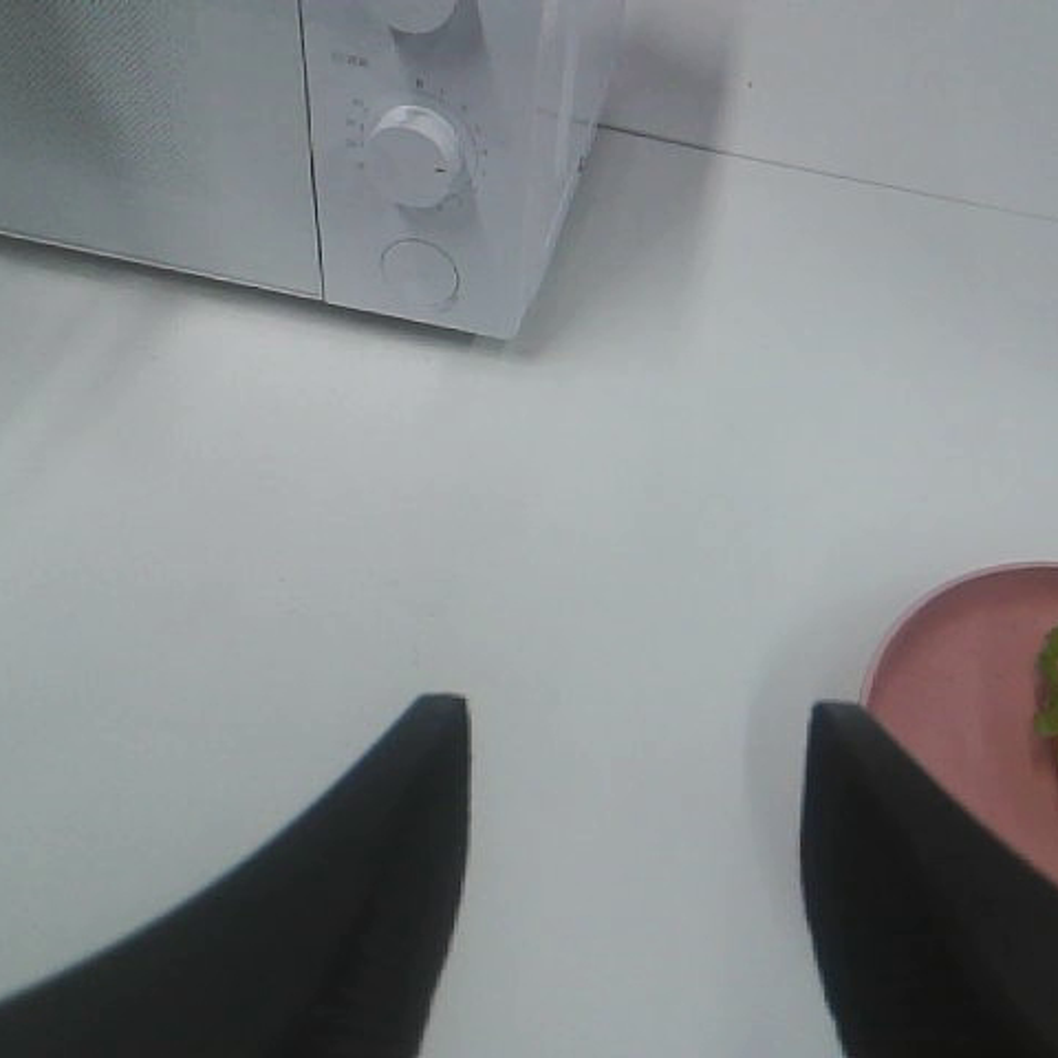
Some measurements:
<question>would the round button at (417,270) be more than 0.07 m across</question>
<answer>No</answer>
